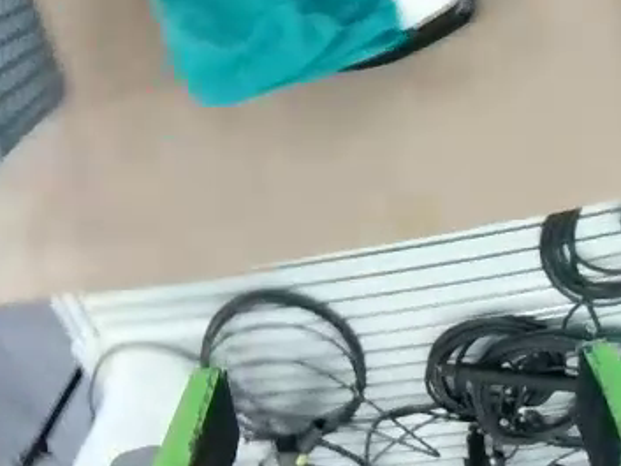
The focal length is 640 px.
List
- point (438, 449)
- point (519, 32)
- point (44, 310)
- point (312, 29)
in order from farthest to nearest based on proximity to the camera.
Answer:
point (44, 310)
point (438, 449)
point (519, 32)
point (312, 29)

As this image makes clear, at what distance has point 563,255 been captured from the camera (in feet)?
2.20

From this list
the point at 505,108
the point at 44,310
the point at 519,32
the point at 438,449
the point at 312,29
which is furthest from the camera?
the point at 44,310

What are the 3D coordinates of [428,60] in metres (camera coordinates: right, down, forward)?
(0.085, -0.125, 0.445)

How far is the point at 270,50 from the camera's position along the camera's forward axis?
37.8 cm

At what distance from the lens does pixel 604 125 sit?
0.45m

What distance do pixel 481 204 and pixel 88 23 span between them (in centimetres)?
35.0

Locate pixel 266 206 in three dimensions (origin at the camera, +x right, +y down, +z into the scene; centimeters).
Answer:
(-3.7, -2.2, 53.7)

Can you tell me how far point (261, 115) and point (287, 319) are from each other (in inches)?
14.11

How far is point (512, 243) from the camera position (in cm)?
68.5

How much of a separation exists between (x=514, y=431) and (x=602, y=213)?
1.099 ft

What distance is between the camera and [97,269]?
61.0cm

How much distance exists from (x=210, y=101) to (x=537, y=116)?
24.3 centimetres

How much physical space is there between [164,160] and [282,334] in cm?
34.6

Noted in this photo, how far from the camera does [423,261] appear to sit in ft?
2.35

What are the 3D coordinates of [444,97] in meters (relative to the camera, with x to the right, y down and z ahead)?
(0.099, -0.100, 0.458)

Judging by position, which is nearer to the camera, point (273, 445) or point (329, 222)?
point (329, 222)

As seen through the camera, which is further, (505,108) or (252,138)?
(252,138)

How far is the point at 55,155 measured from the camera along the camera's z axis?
0.55 m

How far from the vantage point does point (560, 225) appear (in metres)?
0.65

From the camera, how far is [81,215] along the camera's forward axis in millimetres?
576

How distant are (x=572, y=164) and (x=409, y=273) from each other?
0.958 feet

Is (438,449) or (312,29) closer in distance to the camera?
(312,29)
